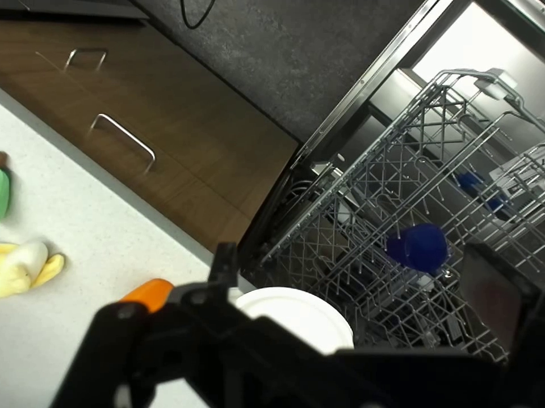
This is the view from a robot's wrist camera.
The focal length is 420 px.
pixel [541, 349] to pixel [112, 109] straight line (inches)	28
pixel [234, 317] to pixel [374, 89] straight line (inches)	39
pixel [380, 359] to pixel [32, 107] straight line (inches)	24
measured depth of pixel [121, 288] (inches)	23
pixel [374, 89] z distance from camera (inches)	40
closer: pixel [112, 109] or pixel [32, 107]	pixel [32, 107]
